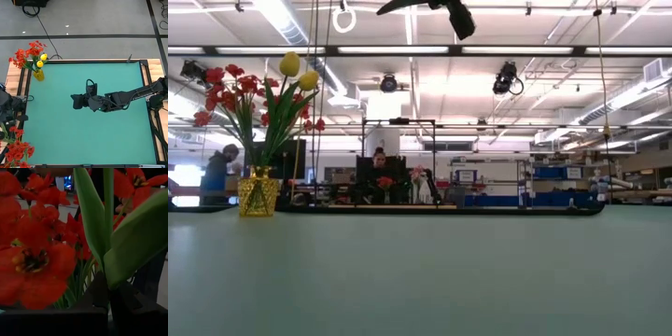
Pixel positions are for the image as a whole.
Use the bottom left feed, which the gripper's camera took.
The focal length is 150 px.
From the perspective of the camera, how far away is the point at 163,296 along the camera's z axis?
5.223ft

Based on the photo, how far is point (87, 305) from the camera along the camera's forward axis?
0.200 ft

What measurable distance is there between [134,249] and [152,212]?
0.02m

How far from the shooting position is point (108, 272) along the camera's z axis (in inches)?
3.42

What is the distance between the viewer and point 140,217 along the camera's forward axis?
64mm

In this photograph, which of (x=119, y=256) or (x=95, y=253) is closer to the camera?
(x=119, y=256)

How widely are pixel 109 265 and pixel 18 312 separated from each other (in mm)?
58

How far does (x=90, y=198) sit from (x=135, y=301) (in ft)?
0.22

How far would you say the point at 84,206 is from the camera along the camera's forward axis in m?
0.10

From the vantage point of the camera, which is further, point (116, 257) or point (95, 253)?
point (95, 253)

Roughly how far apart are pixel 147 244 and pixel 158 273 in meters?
0.17

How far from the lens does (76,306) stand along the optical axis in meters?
0.06

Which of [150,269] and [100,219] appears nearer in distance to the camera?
[100,219]

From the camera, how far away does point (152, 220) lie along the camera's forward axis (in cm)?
6.1

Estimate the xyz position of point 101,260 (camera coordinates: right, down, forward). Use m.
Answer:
(0.012, 0.005, 0.098)

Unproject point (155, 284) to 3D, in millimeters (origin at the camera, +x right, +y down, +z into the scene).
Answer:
(103, 48, 210)

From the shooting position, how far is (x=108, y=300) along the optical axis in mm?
65
